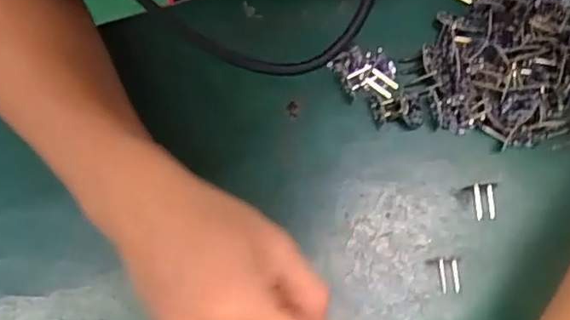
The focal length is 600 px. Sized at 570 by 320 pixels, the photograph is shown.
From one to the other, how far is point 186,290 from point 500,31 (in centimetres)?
26.5

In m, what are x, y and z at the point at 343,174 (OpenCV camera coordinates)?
(0.037, 0.009, 0.373)

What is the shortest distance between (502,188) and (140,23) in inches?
10.00

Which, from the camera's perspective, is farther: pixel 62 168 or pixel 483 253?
pixel 483 253

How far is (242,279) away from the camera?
0.26m

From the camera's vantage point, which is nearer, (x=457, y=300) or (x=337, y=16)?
(x=457, y=300)

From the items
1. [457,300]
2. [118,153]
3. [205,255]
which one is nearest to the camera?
[205,255]

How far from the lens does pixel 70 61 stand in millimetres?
332

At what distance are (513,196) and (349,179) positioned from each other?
102 millimetres

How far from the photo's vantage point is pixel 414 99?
14.83 inches

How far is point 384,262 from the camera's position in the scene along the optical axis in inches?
14.19

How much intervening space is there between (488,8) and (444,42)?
3.3 centimetres

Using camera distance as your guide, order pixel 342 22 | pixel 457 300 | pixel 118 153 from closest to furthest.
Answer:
pixel 118 153 < pixel 457 300 < pixel 342 22

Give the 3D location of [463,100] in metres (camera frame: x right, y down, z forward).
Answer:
(0.111, -0.037, 0.368)

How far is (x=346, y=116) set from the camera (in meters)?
0.39

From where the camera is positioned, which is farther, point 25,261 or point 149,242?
point 25,261

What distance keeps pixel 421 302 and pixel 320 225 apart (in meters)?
0.08

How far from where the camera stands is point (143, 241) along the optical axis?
277 millimetres

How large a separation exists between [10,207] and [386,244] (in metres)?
0.24

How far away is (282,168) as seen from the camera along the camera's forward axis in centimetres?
37.4

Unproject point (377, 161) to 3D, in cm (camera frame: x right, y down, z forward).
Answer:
(5.9, 0.1, 37.6)

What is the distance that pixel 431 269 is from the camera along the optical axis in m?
0.36

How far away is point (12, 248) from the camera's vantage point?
375 mm
